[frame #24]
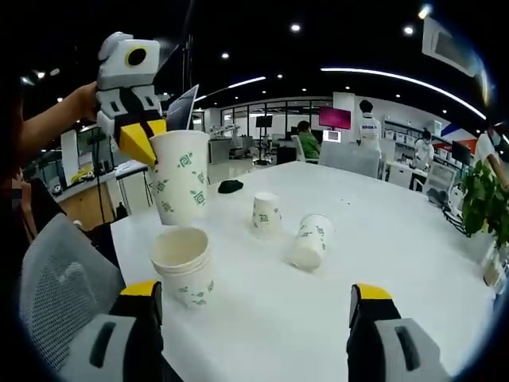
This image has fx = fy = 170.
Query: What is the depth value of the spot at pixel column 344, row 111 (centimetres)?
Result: 227.2 centimetres
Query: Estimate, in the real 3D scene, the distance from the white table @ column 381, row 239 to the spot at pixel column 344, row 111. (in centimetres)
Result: 285.0 centimetres
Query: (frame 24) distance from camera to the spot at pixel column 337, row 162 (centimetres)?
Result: 101.0 centimetres
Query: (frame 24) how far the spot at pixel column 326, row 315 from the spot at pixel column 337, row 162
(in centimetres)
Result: 104.6 centimetres
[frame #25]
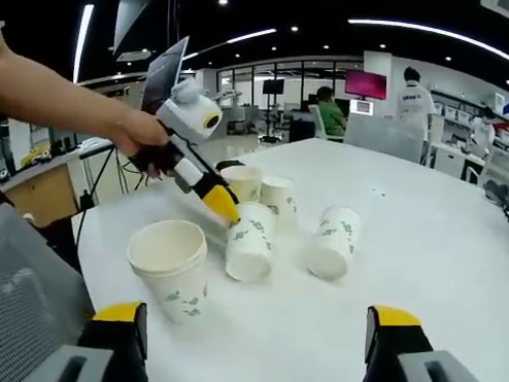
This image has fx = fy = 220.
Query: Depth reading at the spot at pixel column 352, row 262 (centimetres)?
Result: 28.1 centimetres
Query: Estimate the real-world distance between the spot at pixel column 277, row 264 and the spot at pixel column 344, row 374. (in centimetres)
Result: 17.2 centimetres
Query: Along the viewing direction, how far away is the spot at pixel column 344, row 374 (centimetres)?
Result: 13.3 centimetres
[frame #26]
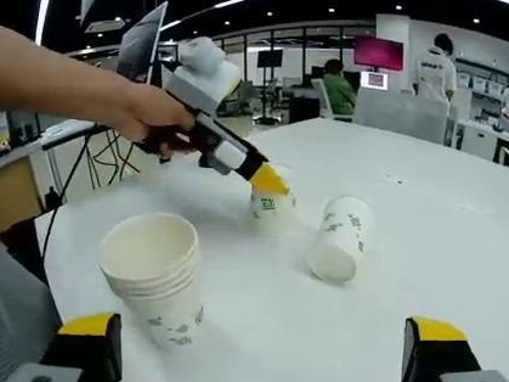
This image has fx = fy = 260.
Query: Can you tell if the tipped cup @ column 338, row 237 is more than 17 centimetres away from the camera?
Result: Yep
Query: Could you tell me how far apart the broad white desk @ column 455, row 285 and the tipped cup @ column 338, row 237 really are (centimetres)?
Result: 17.5 centimetres
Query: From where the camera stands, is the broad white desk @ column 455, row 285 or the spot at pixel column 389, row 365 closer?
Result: The spot at pixel column 389, row 365
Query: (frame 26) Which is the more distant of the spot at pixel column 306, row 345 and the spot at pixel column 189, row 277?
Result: The spot at pixel column 306, row 345
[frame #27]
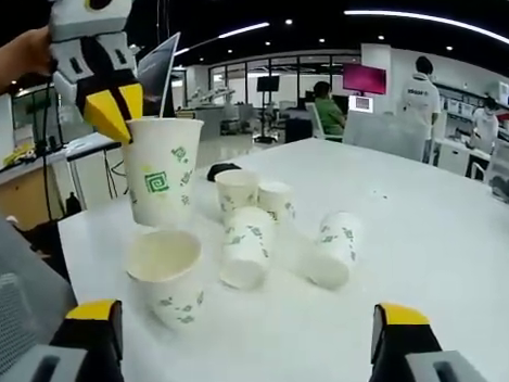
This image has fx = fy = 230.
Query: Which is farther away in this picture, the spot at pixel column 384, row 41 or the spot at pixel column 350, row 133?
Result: The spot at pixel column 384, row 41
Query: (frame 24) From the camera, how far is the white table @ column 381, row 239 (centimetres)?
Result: 32.1 centimetres
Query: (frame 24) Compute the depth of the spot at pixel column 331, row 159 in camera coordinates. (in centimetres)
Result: 104.2 centimetres
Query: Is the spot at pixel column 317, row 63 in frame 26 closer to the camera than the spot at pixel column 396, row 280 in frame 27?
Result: Nope
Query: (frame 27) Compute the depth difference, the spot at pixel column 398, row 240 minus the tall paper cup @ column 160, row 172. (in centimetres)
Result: 18.6 centimetres
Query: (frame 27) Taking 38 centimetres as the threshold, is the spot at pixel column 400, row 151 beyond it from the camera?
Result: Yep
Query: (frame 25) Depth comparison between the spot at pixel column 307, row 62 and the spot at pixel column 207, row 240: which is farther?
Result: The spot at pixel column 307, row 62
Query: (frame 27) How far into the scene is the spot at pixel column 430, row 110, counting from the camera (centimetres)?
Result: 164.5 centimetres
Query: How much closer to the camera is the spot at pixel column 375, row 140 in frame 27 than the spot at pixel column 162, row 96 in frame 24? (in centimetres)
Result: 280.6 centimetres
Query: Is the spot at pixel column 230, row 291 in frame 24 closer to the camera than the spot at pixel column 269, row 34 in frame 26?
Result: Yep
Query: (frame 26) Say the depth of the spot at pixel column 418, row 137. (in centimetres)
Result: 88.9 centimetres
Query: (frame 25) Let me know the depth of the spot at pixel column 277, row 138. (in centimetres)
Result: 443.8 centimetres
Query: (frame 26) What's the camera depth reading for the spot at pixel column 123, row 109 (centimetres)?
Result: 22.9 centimetres
